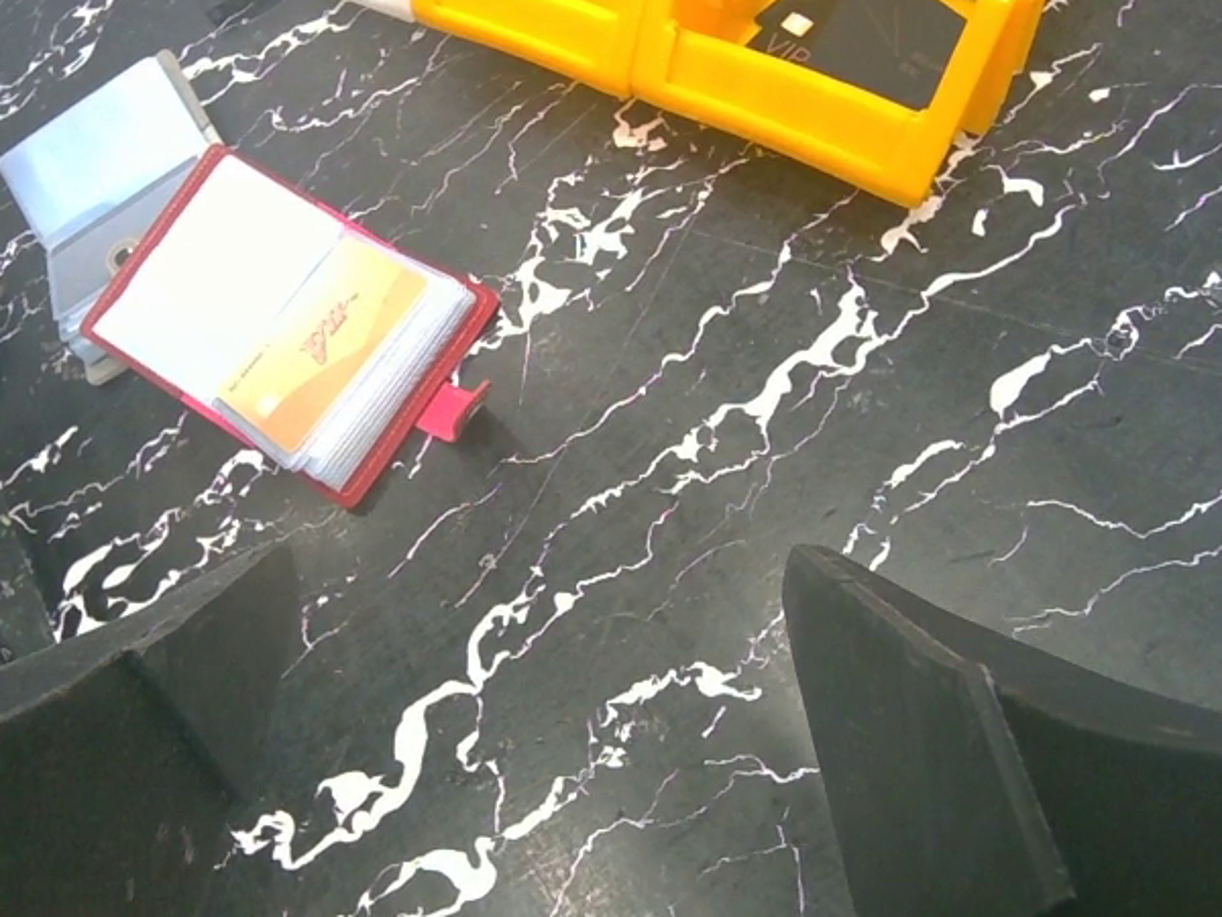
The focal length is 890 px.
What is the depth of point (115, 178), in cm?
42.7
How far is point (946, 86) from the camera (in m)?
0.27
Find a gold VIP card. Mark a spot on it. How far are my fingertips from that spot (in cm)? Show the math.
Where the fingertips would meet: at (538, 564), depth ~ 14.9 cm
Gold VIP card: at (365, 288), depth ~ 35.4 cm
Forward = object depth - fingertip depth = 35.4 - 14.9 = 20.5 cm
Right of the fingertips ~ -7.2 cm
Down from the fingertips ~ -8.4 cm
Total distance = sqrt(forward**2 + right**2 + down**2) = sqrt(20.5**2 + (-7.2)**2 + (-8.4)**2) = 23.3 cm
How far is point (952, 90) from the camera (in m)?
0.27
